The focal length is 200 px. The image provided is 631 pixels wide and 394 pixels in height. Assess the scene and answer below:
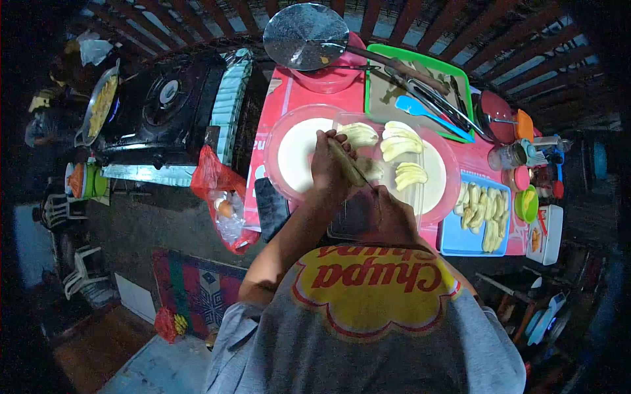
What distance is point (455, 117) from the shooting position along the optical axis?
46.7 cm

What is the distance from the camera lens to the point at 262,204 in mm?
500

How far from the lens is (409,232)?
1.024 feet

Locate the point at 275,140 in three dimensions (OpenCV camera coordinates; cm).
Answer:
(-11.0, -15.0, 44.8)

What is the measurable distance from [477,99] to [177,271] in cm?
214.8

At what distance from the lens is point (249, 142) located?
671 mm

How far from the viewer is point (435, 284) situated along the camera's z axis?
20.1 cm

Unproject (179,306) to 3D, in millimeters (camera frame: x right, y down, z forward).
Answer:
(-1346, 954, 1362)

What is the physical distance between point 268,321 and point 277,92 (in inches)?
21.84

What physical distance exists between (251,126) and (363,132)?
1.567 feet

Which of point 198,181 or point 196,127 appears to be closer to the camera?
point 196,127

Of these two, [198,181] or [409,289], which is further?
[198,181]

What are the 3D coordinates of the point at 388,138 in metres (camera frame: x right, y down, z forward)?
(0.142, -0.144, 0.409)

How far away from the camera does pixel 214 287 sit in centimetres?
128.9

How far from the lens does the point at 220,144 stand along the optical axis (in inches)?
20.57

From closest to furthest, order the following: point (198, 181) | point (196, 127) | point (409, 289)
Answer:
point (409, 289) < point (196, 127) < point (198, 181)

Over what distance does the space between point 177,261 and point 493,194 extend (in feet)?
6.594

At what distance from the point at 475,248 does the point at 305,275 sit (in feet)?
1.896

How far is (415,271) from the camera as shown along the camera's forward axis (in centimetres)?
22.0

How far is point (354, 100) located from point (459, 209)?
432mm

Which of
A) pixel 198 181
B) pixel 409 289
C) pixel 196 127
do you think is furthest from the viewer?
pixel 198 181

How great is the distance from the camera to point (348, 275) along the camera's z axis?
0.722 feet
